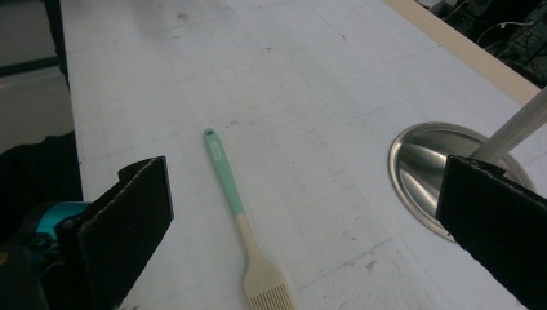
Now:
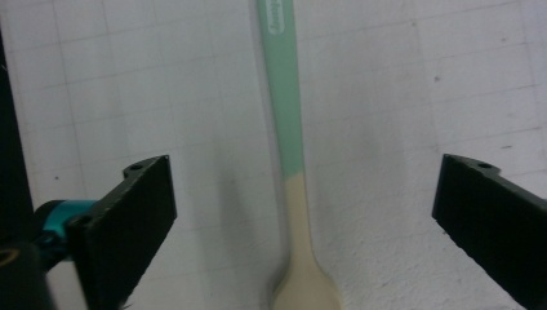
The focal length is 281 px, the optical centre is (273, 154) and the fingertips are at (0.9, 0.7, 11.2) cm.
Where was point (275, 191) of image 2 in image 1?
[232, 227]
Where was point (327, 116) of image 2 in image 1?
[250, 187]
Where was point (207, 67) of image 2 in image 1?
[189, 181]
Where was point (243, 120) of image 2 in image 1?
[210, 198]
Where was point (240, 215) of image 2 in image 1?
[216, 244]
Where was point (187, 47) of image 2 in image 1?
[178, 174]
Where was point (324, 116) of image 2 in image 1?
[248, 188]
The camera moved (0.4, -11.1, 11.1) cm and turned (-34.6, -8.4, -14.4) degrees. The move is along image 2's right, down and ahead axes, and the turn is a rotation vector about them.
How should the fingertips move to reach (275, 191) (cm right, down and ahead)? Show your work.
Match in image 1: (232, 227)
Lens distortion: small
Corrected for the turn = (232, 227) rotated by (34.6, 8.4, 14.4) degrees = (279, 45)
Shift in y = 45 − 191 = -146 px
Pixels from centre = 45 − 154 = -109 px
Depth = (focal length × move down − pixels from centre × move ahead) / shift = (281 × (-11.1) − (-109) × 11.1) / (-146) = (-3119.1 − (-1209.9)) / (-146) = -1909.2 / (-146) = 13.1 cm
Right of the camera = (x − centre x) × depth / focal length = (275 − 273) × 13.1 / 281 = 0.1 cm
Down from the camera = (y − centre y) × depth / focal length = (191 − 154) × 13.1 / 281 = 1.7 cm
Offset = (right, down, depth) − fingertips = (0.1, 1.7, 13.1) − (0.9, 0.7, 11.2) = (-0.8, 1.0, 1.9) cm
Would the fingertips close on that exact spot? maybe
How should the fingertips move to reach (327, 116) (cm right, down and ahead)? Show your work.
Match in image 1: (250, 187)
Lens distortion: small
Corrected for the turn = (250, 187) rotated by (34.6, 8.4, 14.4) degrees = (307, 5)
Shift in y = 5 − 116 = -111 px
Pixels from centre = 5 − 154 = -149 px
Depth = (focal length × move down − pixels from centre × move ahead) / shift = (281 × (-11.1) − (-149) × 11.1) / (-111) = (-3119.1 − (-1653.9)) / (-111) = -1465.2 / (-111) = 13.2 cm
Right of the camera = (x − centre x) × depth / focal length = (327 − 273) × 13.2 / 281 = 2.5 cm
Down from the camera = (y − centre y) × depth / focal length = (116 − 154) × 13.2 / 281 = -1.8 cm
Offset = (right, down, depth) − fingertips = (2.5, -1.8, 13.2) − (0.9, 0.7, 11.2) = (1.6, -2.5, 2.0) cm
Would the fingertips close on that exact spot? no
